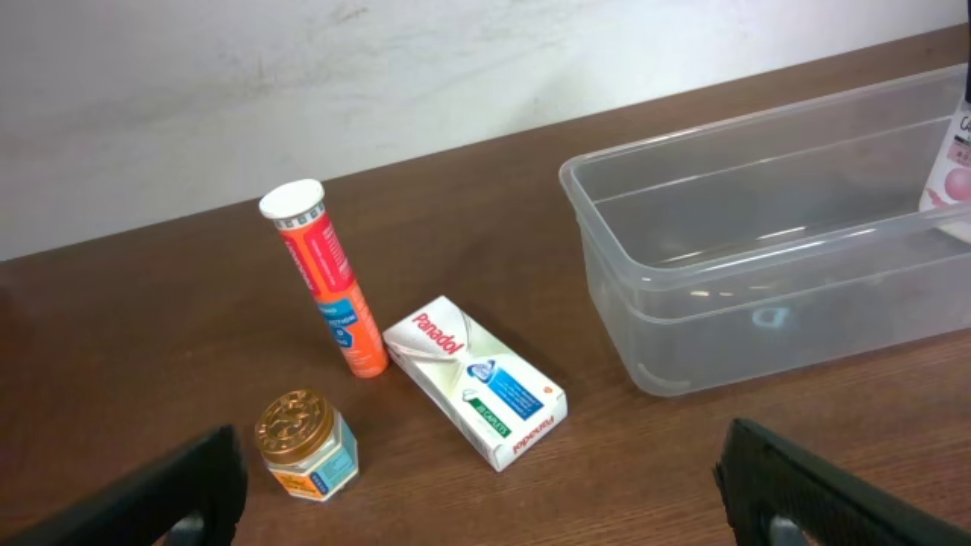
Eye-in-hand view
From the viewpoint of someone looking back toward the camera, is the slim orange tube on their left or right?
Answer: Right
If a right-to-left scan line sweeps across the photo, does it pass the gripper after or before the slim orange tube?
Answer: Before
